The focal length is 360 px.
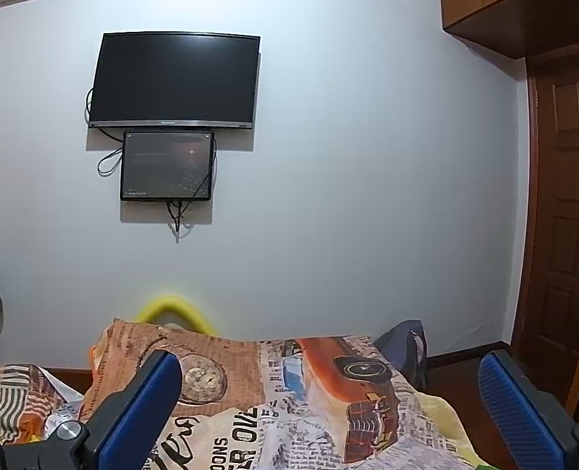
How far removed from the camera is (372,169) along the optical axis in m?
1.709

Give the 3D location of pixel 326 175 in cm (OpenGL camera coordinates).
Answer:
(16.7, 27.7, -165.7)

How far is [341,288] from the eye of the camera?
5.684 ft

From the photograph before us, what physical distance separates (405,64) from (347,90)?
0.386 m

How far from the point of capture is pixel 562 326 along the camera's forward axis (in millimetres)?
1585

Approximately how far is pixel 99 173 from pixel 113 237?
0.933ft

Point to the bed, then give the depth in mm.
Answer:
[423,467], 449 mm

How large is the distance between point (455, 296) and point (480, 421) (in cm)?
76.9

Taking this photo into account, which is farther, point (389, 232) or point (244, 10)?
point (389, 232)

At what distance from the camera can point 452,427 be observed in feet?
2.129

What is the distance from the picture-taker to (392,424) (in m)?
0.604

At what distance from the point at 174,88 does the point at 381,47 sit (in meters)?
1.046

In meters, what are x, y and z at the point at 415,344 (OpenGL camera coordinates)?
(0.586, -0.515, -1.578)

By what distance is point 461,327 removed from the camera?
6.458ft

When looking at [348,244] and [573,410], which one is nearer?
[573,410]

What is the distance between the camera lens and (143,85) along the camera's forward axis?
1347 mm

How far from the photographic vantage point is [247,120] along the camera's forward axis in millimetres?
1480
